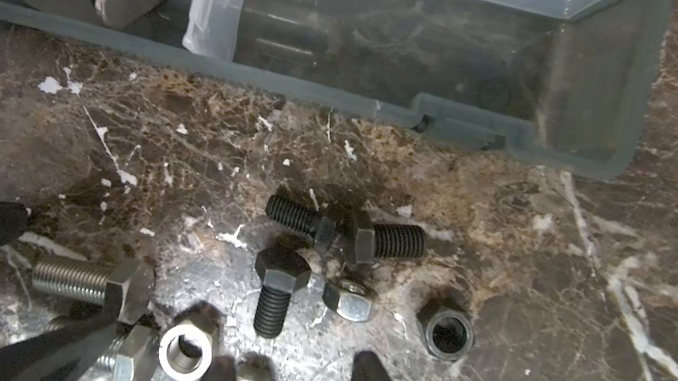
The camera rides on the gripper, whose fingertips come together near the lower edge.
Input: In the approach direction, what's the distance between the fingertips and the black nut at (445, 322)?
A. 104 mm B. 57 mm
Output: B.
Input: Which way is the black nut at (445, 322), left or right of the gripper jaws?
A. left B. right
Output: B.
